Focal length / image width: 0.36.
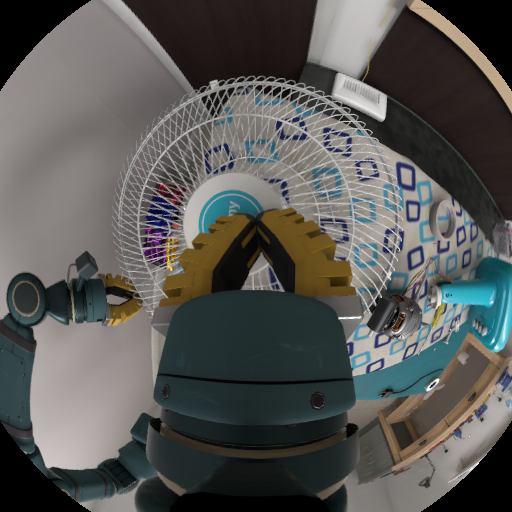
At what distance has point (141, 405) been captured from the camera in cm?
109.2

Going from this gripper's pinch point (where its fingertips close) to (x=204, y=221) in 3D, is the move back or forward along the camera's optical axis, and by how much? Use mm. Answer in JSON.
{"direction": "forward", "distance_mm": 36}

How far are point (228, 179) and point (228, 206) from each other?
0.92 inches

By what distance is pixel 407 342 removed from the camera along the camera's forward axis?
1.046 feet

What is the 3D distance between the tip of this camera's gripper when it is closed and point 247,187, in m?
0.054

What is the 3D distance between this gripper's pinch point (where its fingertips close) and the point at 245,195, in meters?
0.049

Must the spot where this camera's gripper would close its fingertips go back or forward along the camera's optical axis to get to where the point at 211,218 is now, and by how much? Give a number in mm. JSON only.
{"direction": "forward", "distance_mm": 35}

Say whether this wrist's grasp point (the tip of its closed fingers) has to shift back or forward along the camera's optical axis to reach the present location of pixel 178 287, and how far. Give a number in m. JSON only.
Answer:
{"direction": "back", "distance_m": 0.044}

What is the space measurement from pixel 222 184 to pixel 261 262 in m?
0.075

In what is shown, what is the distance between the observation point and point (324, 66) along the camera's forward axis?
30.2 centimetres

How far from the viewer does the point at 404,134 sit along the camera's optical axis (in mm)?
326

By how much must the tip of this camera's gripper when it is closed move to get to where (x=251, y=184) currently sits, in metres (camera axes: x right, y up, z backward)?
(-0.005, 0.048, -0.026)

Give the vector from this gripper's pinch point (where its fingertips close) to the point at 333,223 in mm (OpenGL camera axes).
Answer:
(127, 43, -166)

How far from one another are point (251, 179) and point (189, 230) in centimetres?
7.1

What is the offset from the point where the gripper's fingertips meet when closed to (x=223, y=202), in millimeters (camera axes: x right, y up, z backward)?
(-29, 34, -31)

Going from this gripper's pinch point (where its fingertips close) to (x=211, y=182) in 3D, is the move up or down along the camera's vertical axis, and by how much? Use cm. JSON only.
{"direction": "up", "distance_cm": 5.3}

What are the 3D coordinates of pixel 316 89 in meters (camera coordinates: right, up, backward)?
(0.165, 0.453, -0.333)

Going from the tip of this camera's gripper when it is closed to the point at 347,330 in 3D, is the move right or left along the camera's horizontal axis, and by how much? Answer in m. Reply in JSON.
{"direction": "right", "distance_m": 0.032}

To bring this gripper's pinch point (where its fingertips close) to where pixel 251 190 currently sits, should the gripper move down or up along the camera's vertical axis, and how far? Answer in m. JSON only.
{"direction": "up", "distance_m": 0.043}

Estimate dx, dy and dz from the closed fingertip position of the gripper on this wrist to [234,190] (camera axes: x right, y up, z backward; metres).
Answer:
(-0.020, 0.044, -0.028)
